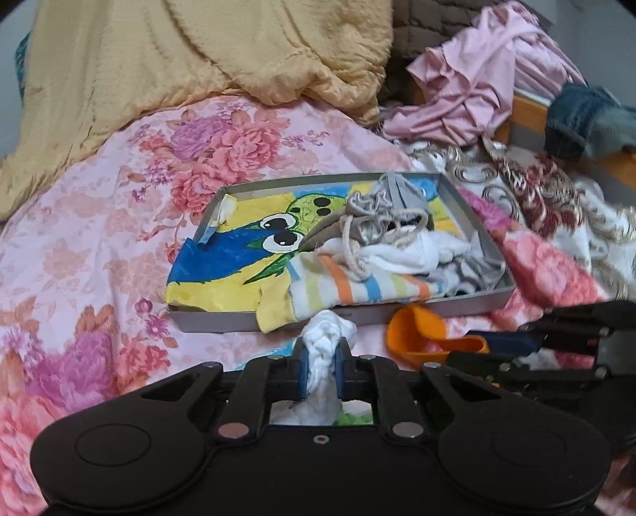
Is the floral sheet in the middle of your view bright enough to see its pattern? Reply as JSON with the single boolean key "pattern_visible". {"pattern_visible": true}
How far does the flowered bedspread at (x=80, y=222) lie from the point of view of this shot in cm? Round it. about 35 cm
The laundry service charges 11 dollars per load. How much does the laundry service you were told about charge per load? It charges 11 dollars per load.
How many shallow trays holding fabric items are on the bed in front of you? There is one shallow tray on the bed.
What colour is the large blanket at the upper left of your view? The large blanket at the upper left is pale yellow.
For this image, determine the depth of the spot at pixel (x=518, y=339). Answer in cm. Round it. about 16 cm
